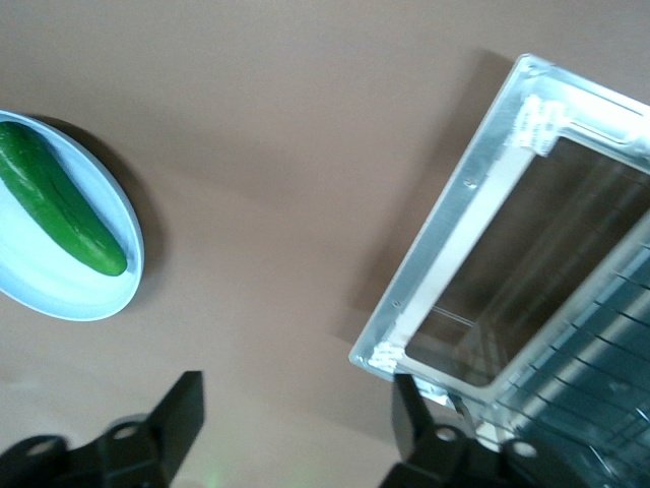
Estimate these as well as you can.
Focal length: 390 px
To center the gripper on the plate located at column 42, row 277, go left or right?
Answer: Left
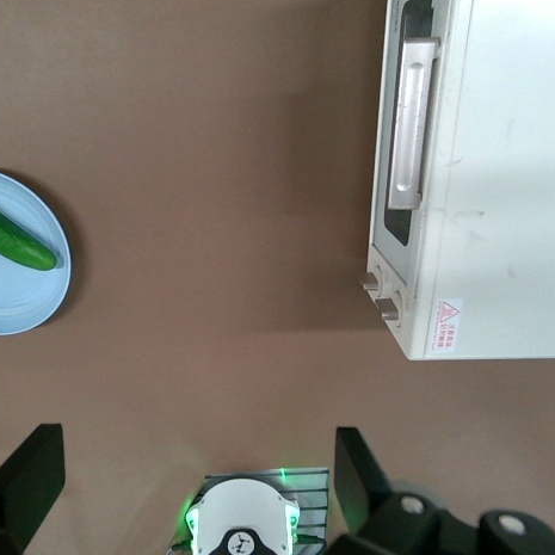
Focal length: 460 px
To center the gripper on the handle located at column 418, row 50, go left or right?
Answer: Right
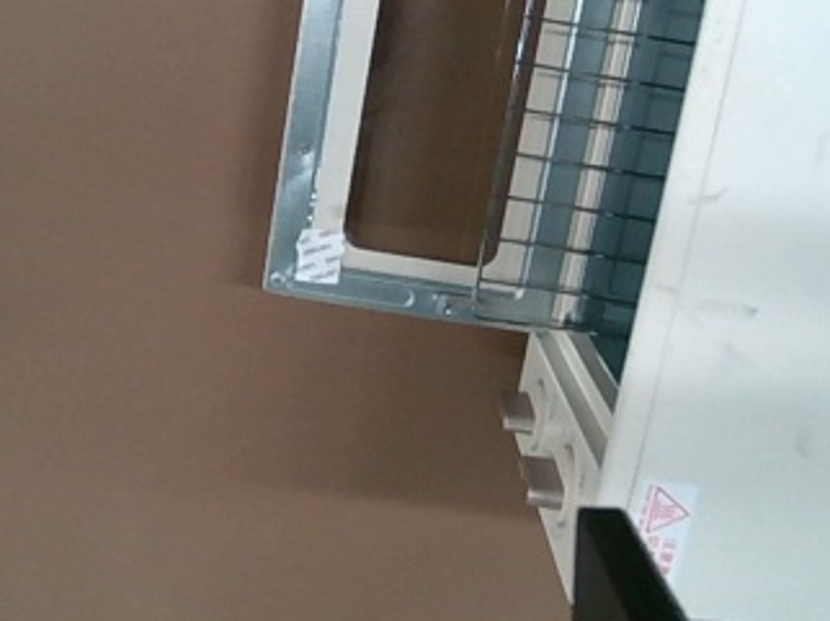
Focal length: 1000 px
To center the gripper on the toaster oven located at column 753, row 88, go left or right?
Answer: Right
